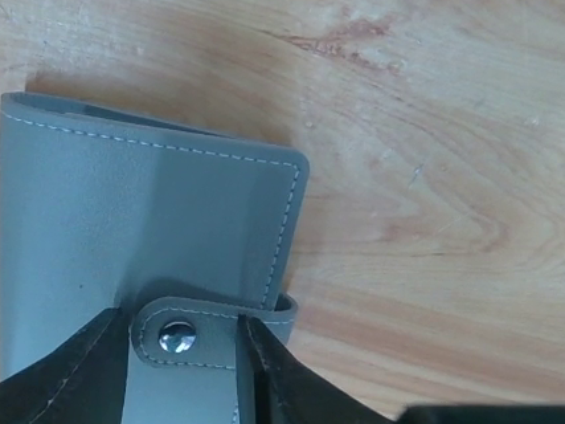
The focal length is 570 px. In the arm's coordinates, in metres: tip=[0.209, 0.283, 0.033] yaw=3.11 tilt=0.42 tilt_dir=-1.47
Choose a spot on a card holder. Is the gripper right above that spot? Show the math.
Card holder: pixel (151, 204)
Going straight down, the gripper lands at: (179, 323)
Gap right in the picture: about -0.006 m
Gap up in the picture: about 0.034 m
Picture right, in the arm's axes = (cos(yaw), sin(yaw)) = (cos(3.11), sin(3.11)) = (-1.000, 0.032)
Picture up, in the arm's axes = (-sin(yaw), cos(yaw)) = (-0.032, -1.000)
Move = gap right * picture right + gap up * picture up = -0.006 * (-1.000, 0.032) + 0.034 * (-0.032, -1.000) = (0.005, -0.034) m
Goal = tip + move = (0.209, 0.283) + (0.005, -0.034) = (0.214, 0.249) m
Length of the move = sqrt(0.005^2 + (-0.034)^2) = 0.034 m
Lined up (within 0.02 m)? 0.034 >= 0.02, so no
